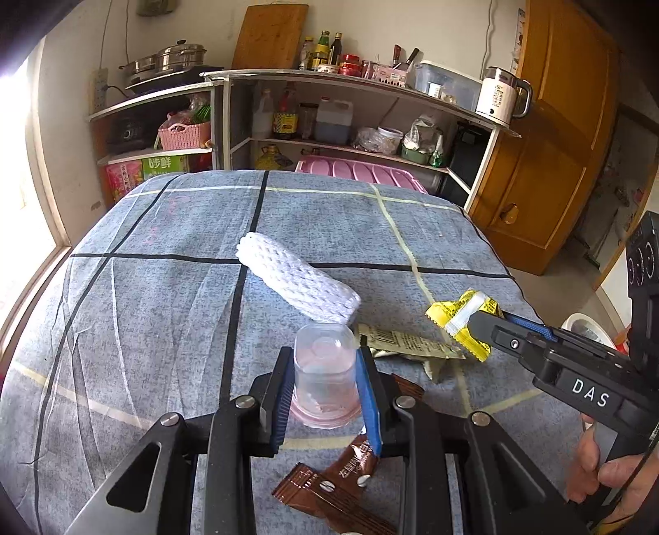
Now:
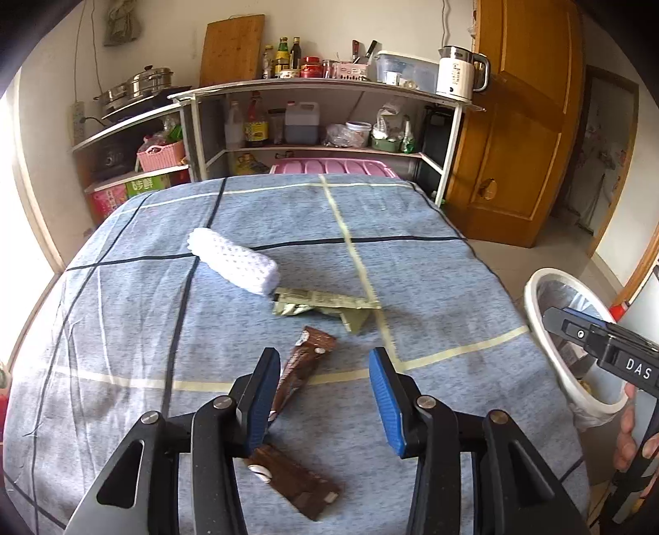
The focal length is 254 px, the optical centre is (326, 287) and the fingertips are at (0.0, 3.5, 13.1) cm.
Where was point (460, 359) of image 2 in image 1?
[518, 406]
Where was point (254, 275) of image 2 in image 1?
[335, 309]
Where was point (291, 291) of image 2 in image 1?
[375, 332]
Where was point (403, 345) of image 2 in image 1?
[476, 393]
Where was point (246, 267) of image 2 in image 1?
[323, 297]
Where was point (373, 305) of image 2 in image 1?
[459, 355]
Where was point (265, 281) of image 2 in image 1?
[348, 318]
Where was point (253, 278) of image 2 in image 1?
[333, 313]
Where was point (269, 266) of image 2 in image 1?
[353, 299]
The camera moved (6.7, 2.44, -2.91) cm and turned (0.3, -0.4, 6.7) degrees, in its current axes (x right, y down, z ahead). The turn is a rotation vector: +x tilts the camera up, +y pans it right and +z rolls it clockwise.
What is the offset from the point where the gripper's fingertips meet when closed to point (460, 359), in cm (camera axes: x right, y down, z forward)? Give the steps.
Match in image 1: (518, 406)
Lens distortion: too large to triangulate
Depth ≈ 17.7 cm
Right of the camera ≈ 10.7 cm
Down from the camera ≈ 5.7 cm
Offset = (right, down, depth) - fingertips = (10.7, 5.7, 17.7) - (0.0, 3.5, 13.1) = (10.7, 2.2, 4.6) cm
Between the fingers? no
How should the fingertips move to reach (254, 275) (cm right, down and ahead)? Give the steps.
Match in image 1: (335, 309)
Lens distortion: small
With the camera's turn undone = (335, 309) rotated by (-0.3, 0.4, -6.7) degrees = (339, 309)
Parallax in x = 339 - 254 = 85 px
Pixels from centre = 339 - 326 = 13 px
Depth = (focal length · move right - pixels from centre · move ahead) / parallax = (254 · 6.7 - 13 · (-2.91)) / 85 = (1701.8 - (-37.83)) / 85 = 1739.63 / 85 = 20.5 cm
Right of the camera ≈ -6.0 cm
Down from the camera ≈ -1.0 cm
Offset = (right, down, depth) - fingertips = (-6.0, -1.0, 20.5) - (0.0, 3.5, 13.1) = (-6.0, -4.5, 7.4) cm
Between the fingers? no
